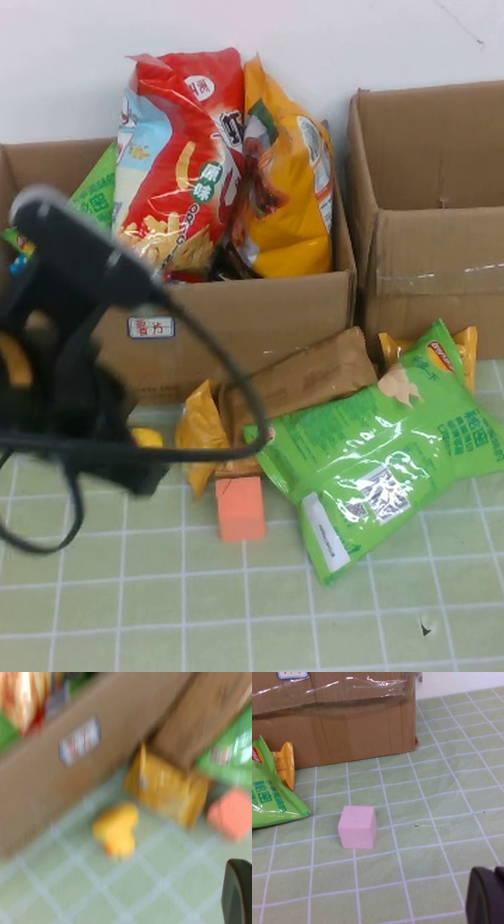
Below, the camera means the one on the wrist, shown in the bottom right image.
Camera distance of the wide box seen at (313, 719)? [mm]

Around 464 mm.

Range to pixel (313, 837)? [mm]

Around 400 mm.

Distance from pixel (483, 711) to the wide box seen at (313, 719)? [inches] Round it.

Around 13 in.

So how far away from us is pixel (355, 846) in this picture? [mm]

Around 375 mm.

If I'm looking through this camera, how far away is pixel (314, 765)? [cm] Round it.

Around 52 cm.

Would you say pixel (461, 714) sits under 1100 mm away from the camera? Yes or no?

Yes.

